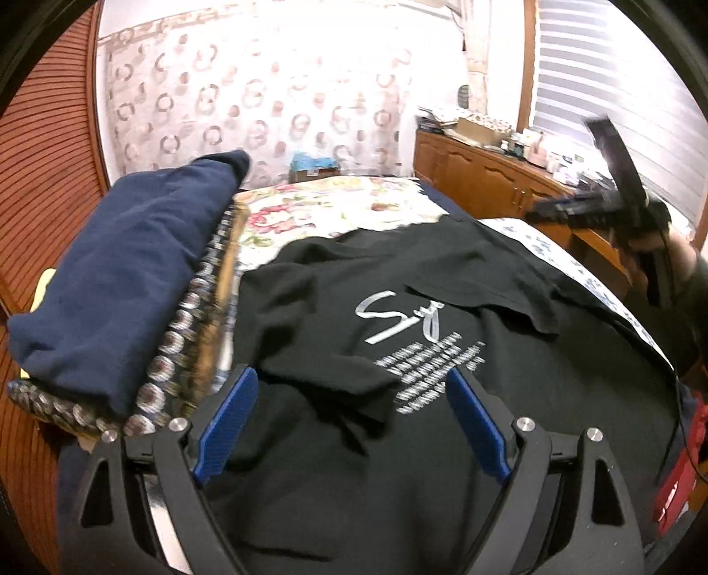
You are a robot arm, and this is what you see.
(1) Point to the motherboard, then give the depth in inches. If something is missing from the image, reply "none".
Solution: none
(2) Locate a black T-shirt with one point. If something is missing from the image, reply "none".
Solution: column 354, row 283
(3) At which pixel can you see the folded navy garment, and how far away, in inches? If something is missing from the image, reply "none".
Solution: column 120, row 274, 5.4 inches
